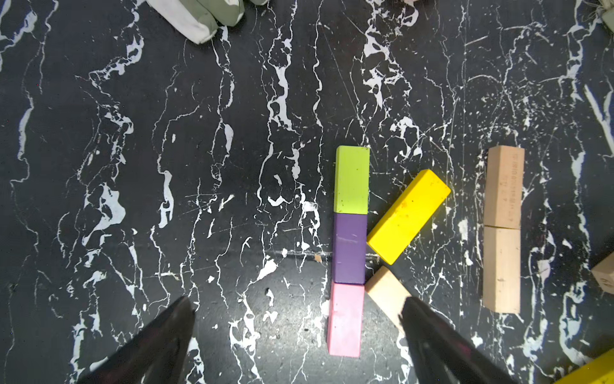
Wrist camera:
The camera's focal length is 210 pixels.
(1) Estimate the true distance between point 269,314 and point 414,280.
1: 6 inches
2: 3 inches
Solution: 1
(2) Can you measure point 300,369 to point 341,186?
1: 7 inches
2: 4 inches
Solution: 1
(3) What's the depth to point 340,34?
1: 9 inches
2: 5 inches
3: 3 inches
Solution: 1
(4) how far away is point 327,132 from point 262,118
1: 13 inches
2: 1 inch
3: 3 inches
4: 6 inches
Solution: 3
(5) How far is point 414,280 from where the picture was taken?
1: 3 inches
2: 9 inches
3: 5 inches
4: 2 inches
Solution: 2
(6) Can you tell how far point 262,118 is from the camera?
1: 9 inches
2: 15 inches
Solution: 1
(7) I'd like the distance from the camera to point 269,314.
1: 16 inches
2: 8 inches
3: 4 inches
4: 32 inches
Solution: 2
